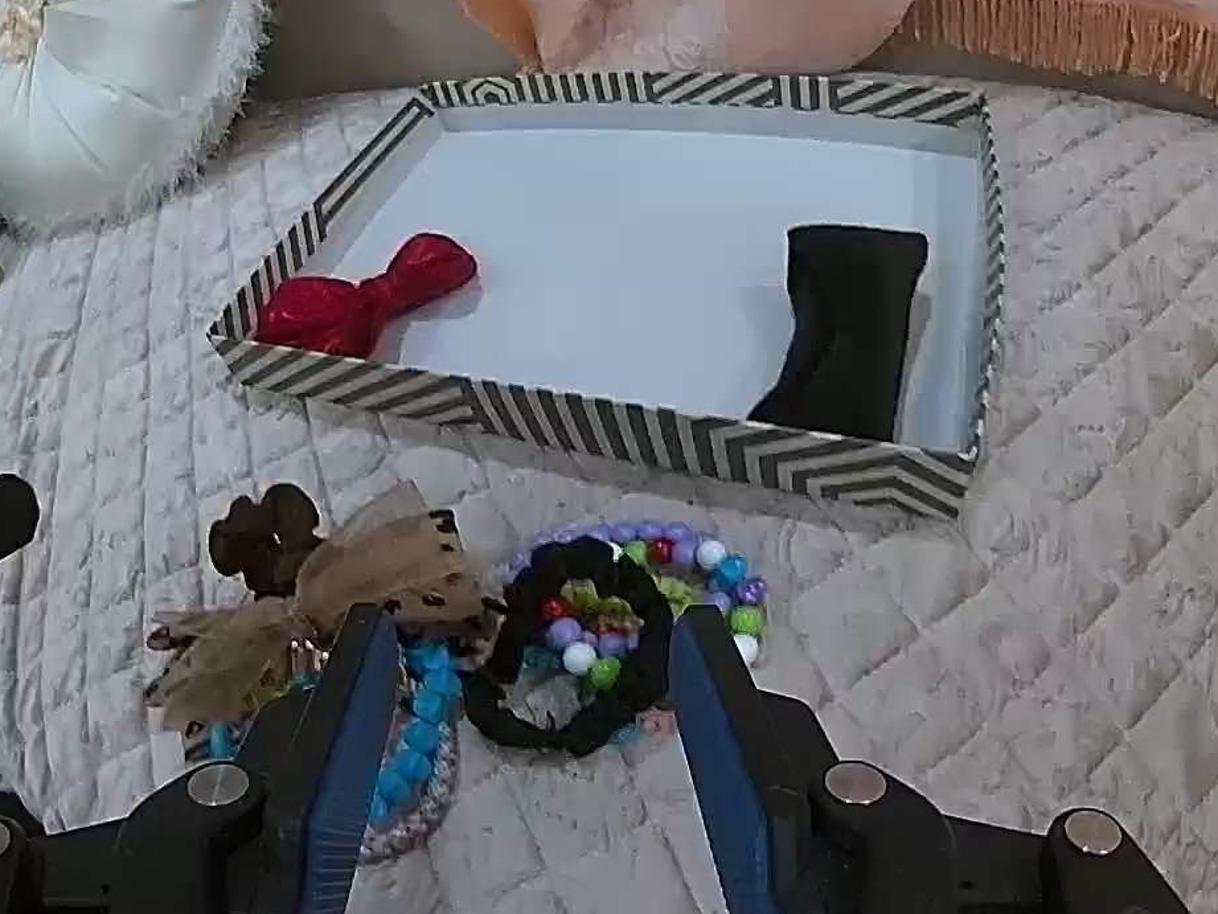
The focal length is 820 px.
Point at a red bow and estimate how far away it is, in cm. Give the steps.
Location: (369, 298)
Edge pixels: (258, 342), (478, 265)
Size in the image = √((478 - 258)² + (342 - 265)²) = 233 px
Physical size ≈ 11.0 cm
Depth = focal length · physical size / size in the image = 820 · 11.0 / 233 = 38.7 cm
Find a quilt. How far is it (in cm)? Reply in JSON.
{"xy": [1176, 542], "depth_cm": 20.6}
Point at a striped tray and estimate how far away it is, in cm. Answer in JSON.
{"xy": [607, 430], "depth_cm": 28.2}
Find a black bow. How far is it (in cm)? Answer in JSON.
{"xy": [845, 331], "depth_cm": 26.3}
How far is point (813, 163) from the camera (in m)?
0.381
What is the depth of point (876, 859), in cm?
6.4
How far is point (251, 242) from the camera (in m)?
0.494
